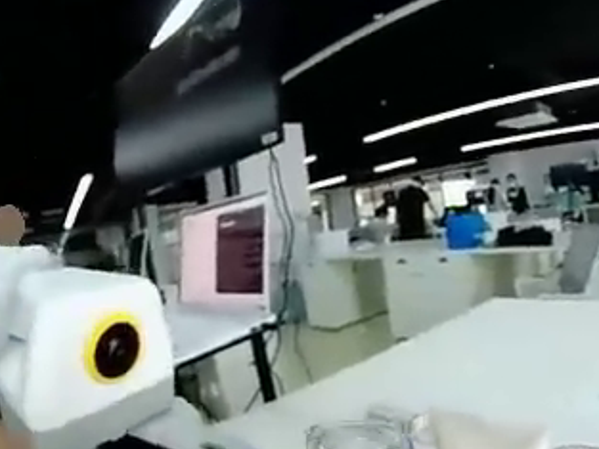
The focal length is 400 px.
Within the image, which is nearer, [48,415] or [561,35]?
[48,415]

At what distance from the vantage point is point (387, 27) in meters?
3.269

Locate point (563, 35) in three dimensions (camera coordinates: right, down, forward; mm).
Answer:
(2385, -1943, 2974)

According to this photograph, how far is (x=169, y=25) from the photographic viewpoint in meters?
2.392

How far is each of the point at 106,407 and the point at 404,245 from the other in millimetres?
3724

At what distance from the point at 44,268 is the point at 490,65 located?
456.7cm

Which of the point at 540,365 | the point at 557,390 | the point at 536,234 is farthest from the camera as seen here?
the point at 536,234

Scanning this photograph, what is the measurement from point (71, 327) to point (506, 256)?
285.5cm

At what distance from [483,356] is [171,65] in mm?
891

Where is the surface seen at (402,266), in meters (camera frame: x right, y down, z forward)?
(0.785, 0.316, 3.010)

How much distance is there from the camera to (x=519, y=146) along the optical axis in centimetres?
475.3

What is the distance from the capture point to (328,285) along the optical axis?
3.883 metres

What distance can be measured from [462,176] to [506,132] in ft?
2.883

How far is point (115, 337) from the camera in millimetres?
133

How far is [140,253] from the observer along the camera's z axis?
1.380 metres

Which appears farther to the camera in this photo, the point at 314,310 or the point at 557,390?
the point at 314,310

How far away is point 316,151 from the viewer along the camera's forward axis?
5470 mm

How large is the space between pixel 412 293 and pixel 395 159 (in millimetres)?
2770

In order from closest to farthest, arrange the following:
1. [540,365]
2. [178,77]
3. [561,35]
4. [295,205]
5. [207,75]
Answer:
[540,365]
[207,75]
[178,77]
[561,35]
[295,205]

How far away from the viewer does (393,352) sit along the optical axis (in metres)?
0.824

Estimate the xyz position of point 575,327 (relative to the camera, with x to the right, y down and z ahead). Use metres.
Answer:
(0.598, 0.212, 0.715)

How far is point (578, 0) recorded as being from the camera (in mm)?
2400

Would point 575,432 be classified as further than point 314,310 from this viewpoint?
No
